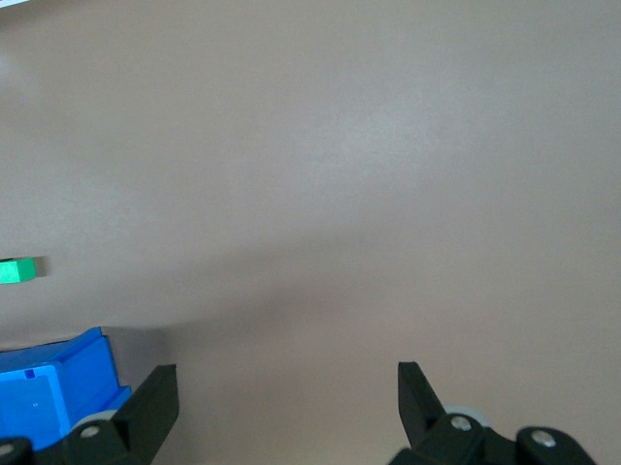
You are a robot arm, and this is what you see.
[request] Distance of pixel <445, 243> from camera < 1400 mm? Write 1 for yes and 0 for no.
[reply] 1
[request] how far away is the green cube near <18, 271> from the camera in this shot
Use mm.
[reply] Approximately 594 mm
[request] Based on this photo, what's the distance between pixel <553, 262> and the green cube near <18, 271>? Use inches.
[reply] Approximately 33.9 in
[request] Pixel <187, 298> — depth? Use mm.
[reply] Approximately 637 mm
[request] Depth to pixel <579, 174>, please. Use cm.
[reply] Approximately 58.3 cm
